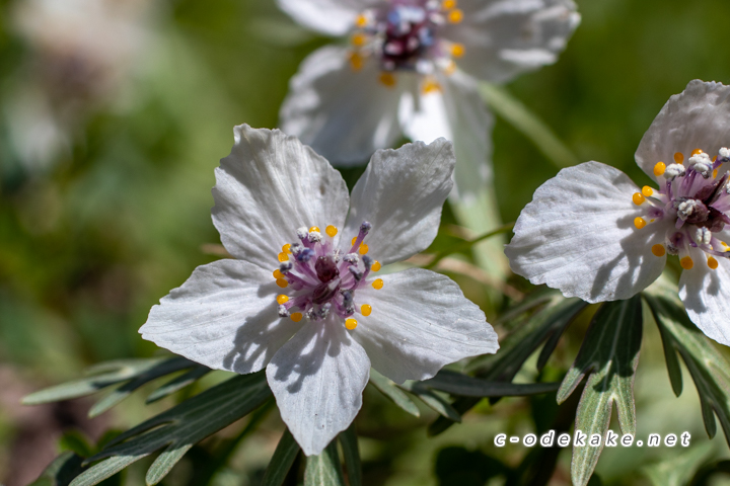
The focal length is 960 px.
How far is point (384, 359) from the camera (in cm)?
5.2
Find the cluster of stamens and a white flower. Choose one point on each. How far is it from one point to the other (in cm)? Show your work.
Cluster of stamens: at (324, 276), depth ≈ 5.4 cm
White flower: at (322, 279), depth ≈ 5.4 cm
Difference across the image ≈ 0.0 cm
Depth difference = 5.4 - 5.4 = 0.0 cm
Total distance = sqrt(difference across the image^2 + depth difference^2) = sqrt(0.0^2 + 0.0^2) = 0.0 cm
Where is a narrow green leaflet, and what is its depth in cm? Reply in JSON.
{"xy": [110, 379], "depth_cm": 5.7}
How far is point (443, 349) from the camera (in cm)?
5.0
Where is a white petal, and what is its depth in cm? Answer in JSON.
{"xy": [586, 237], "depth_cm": 5.2}
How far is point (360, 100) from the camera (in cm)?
7.3
